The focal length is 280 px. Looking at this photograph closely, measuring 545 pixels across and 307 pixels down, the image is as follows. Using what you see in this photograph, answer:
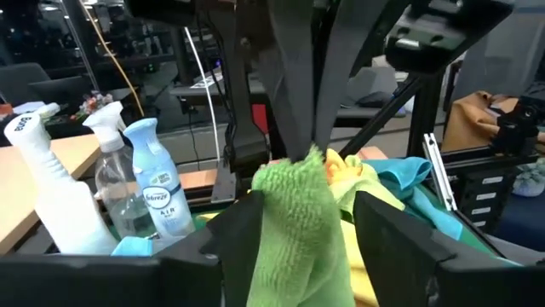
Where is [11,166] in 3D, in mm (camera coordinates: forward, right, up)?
(861, -831, -32)

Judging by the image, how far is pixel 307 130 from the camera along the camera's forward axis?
10.7 cm

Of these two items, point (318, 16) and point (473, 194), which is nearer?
point (318, 16)

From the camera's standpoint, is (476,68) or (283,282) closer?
(283,282)

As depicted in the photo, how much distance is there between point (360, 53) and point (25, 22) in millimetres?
3798

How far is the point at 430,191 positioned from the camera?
0.56 metres

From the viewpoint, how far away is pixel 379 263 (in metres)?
0.08

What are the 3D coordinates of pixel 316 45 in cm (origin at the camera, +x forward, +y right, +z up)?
(11.3, 1.7, 4.6)

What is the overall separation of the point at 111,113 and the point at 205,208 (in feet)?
0.83

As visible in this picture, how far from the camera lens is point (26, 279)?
3.6 cm

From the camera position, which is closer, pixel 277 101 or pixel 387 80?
pixel 277 101

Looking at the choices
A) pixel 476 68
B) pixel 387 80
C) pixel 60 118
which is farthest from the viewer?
pixel 60 118

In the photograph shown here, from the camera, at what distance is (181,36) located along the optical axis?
0.95 m

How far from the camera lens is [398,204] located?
1.355 feet

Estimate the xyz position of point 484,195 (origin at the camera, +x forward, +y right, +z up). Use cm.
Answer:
(62.4, 48.0, -9.0)

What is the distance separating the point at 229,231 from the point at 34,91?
97.02 inches

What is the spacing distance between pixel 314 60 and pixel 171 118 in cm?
302.4

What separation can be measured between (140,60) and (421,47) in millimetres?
3344

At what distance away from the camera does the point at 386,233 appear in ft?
0.25

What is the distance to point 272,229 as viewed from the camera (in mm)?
111

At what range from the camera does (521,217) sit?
822mm

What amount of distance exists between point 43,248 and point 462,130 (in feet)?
4.49

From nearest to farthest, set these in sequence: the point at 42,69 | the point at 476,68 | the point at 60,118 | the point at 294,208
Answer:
1. the point at 294,208
2. the point at 476,68
3. the point at 60,118
4. the point at 42,69
